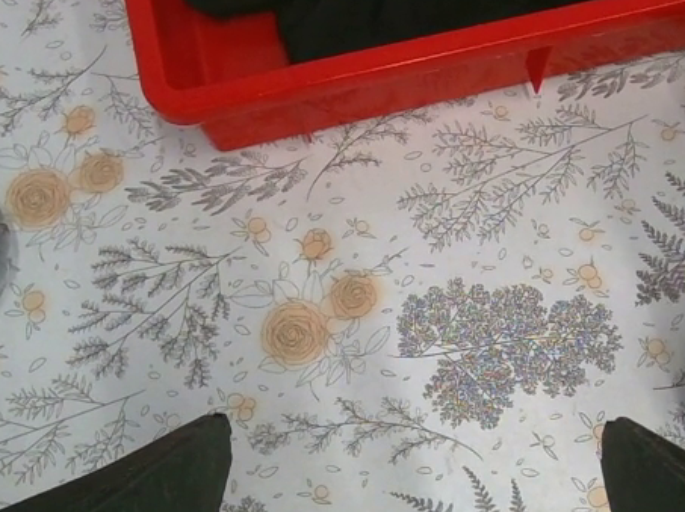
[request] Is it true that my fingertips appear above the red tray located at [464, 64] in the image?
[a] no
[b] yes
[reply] [a]
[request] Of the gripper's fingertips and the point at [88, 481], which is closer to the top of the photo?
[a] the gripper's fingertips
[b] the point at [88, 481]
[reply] [a]
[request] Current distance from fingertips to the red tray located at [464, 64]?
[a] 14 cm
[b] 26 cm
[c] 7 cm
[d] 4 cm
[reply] [b]
